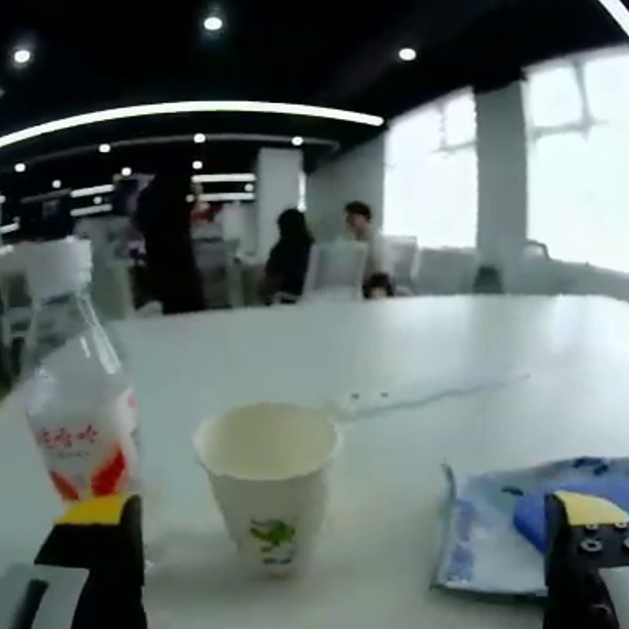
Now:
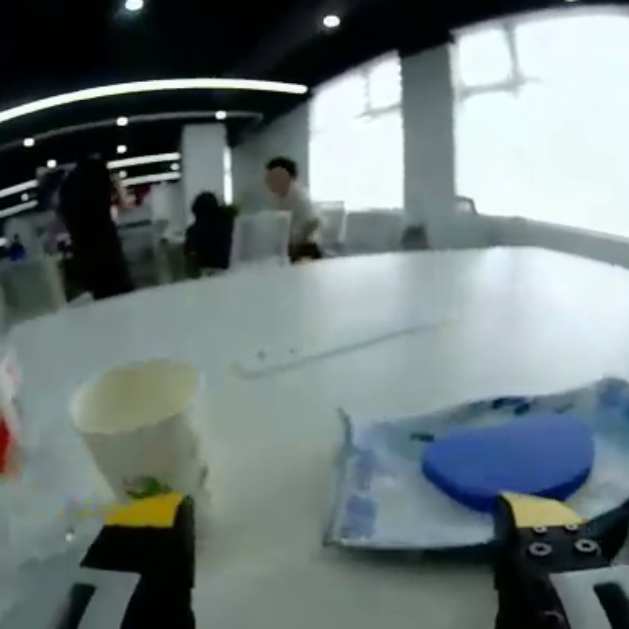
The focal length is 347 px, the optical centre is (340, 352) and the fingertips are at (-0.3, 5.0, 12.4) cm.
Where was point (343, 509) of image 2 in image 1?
[448, 556]
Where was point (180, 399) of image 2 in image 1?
[321, 452]
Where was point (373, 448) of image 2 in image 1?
[472, 501]
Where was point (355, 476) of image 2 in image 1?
[458, 526]
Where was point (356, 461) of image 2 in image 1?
[459, 512]
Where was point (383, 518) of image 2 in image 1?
[480, 565]
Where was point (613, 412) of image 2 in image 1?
out of view
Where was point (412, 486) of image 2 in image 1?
[505, 536]
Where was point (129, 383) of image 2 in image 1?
[262, 426]
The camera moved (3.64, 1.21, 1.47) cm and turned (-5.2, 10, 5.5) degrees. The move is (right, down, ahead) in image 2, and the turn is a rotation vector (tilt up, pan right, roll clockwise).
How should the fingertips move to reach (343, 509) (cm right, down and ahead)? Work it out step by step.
Same point in image 1: (448, 556)
Lens distortion: too large to triangulate
Depth ≈ 15.7 cm
Right of the camera ≈ 0.2 cm
Down from the camera ≈ 7.7 cm
Offset = (right, down, depth) − fingertips = (0.2, 7.7, 15.7) − (-0.3, 5.0, 12.4) = (0.5, 2.7, 3.3) cm
Would the fingertips close on that exact spot? no
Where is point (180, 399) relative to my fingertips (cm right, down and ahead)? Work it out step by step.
Same point in image 1: (321, 452)
Lens distortion: too large to triangulate
Depth ≈ 15.3 cm
Right of the camera ≈ -7.7 cm
Down from the camera ≈ 2.3 cm
Offset = (right, down, depth) − fingertips = (-7.7, 2.3, 15.3) − (-0.3, 5.0, 12.4) = (-7.4, -2.7, 2.9) cm
Would the fingertips close on that exact spot? no
